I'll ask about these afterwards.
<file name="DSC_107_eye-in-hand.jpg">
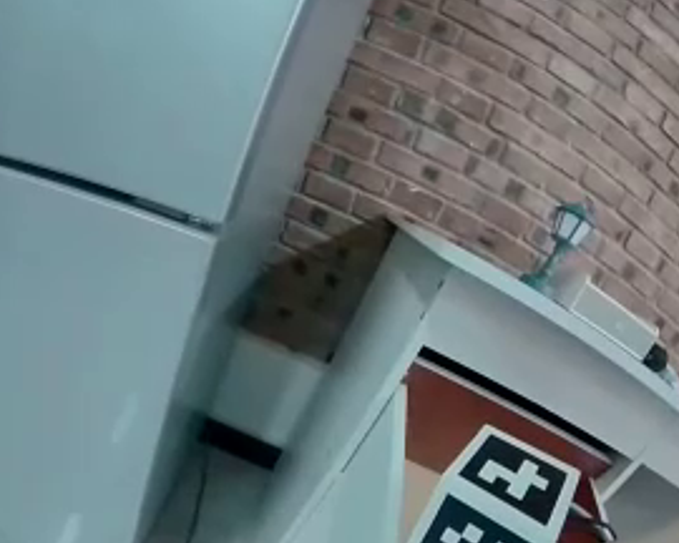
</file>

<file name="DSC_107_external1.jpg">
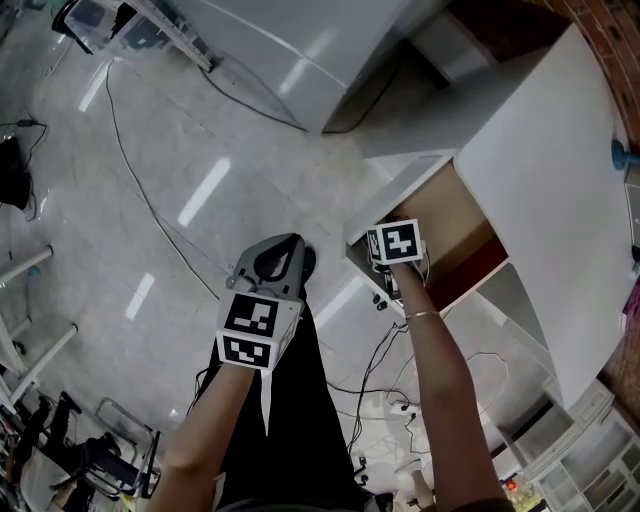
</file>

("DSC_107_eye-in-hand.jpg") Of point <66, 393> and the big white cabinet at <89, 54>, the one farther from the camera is point <66, 393>.
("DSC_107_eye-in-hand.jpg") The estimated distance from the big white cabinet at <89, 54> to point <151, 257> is 162 mm.
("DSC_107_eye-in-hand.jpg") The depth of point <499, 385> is 383 mm.
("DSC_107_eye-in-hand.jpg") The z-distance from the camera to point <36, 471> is 333 mm.
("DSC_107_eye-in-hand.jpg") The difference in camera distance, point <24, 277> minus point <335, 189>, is -592 mm.
